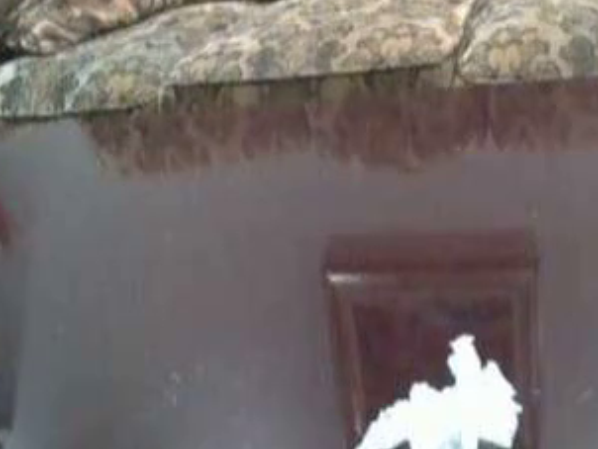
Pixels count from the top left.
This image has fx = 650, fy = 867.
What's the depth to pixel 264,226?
55.9cm.

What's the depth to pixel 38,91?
142.2cm.

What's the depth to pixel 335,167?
62.8cm.

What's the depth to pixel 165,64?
140.6cm.

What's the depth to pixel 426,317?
40.9cm.

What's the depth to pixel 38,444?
40.1cm.

